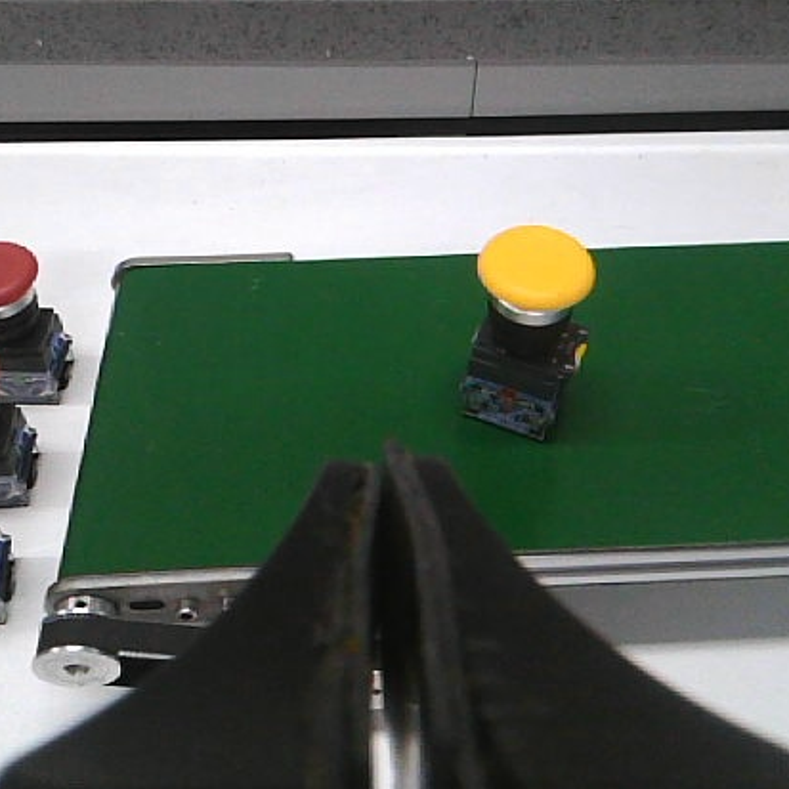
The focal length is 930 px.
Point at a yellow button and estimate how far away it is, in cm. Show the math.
Location: (537, 270)
Opposite edges: (478, 268), (595, 268)
Apparent span = 595 - 478 = 117 px
Actual span ≈ 3.7 cm
Distance = focal length * actual span / apparent span = 930 * 3.7 / 117 = 29.4 cm
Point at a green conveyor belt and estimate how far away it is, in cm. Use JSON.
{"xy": [780, 390], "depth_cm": 36.6}
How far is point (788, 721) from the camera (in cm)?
34.6
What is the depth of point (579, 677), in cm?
6.9
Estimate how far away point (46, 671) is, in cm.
29.9
